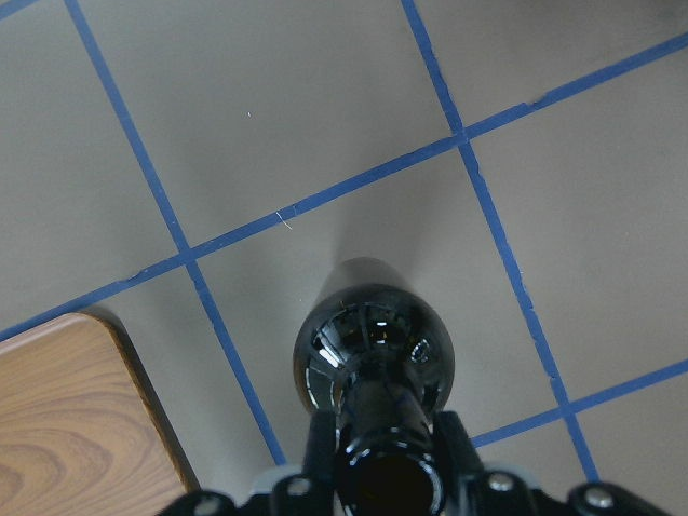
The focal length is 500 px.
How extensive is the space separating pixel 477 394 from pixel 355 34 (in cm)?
30.6

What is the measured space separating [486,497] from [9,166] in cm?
45.9

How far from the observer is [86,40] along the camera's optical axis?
40.1 centimetres

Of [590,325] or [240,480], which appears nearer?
[590,325]

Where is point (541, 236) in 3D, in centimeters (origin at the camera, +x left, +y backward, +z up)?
(-15.6, -39.3, 1.7)

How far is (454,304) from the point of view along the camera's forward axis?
0.406 meters

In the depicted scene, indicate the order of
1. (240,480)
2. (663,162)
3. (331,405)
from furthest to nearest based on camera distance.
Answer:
(240,480), (663,162), (331,405)

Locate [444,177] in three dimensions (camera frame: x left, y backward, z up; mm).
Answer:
(-79, -393, 64)

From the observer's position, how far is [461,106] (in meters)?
0.385

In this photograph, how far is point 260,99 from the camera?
0.396 m

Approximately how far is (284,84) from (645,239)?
0.308 m

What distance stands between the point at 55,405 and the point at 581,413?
1.483 ft

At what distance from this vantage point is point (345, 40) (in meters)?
0.385

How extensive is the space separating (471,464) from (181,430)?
14.67 inches

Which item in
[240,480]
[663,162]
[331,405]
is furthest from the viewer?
[240,480]

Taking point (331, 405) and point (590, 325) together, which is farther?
point (590, 325)

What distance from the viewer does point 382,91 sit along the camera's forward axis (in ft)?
1.272

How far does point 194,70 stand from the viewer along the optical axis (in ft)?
1.303

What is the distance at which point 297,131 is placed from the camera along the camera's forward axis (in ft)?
1.303

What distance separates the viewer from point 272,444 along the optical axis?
435mm

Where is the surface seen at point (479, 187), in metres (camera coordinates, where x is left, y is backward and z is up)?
(-0.106, -0.392, 0.056)

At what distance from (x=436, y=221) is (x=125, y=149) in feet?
0.853
